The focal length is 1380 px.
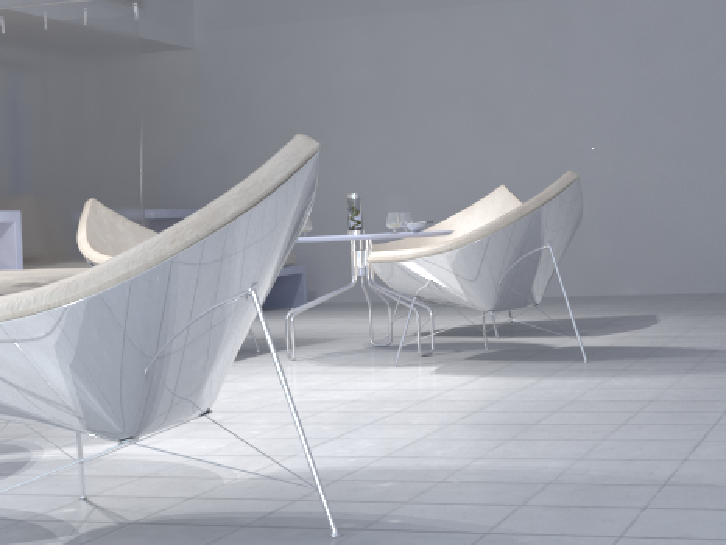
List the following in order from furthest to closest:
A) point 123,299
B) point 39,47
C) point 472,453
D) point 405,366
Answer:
point 39,47
point 405,366
point 472,453
point 123,299

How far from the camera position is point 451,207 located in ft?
33.1

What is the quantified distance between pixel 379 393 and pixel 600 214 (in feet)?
17.2

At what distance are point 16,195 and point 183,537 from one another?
6064 mm

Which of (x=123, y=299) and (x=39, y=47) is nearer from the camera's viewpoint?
(x=123, y=299)

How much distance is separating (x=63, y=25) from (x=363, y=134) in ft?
9.09

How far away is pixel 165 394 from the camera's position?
101 inches

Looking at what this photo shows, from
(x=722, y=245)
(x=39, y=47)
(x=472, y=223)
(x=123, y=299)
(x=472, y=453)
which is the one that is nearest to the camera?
(x=123, y=299)

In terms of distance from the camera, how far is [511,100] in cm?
988

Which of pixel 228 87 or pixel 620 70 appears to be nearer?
pixel 620 70

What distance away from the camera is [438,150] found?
10109 mm

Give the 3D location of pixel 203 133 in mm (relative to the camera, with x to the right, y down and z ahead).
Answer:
(-1235, -1087, 10814)

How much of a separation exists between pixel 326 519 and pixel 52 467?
3.54ft

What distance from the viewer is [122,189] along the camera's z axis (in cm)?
813

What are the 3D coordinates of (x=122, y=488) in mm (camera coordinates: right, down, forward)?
(-550, 494, 3255)

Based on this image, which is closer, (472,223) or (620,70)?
(472,223)

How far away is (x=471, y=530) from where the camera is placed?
2.61 m

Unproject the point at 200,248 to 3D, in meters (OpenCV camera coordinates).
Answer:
(-0.28, -0.04, 2.42)

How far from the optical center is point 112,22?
8102 mm

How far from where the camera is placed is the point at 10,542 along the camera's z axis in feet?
9.00

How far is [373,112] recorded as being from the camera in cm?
1028

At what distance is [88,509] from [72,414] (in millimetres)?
590

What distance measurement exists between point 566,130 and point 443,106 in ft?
3.10
